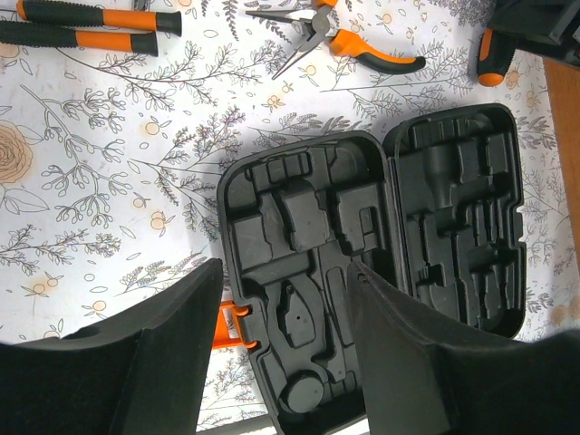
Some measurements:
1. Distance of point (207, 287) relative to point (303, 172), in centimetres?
18.3 cm
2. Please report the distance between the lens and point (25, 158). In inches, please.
9.0 in
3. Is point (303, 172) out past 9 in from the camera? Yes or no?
yes
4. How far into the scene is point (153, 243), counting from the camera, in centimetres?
26.4 cm
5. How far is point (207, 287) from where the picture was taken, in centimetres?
12.4 cm
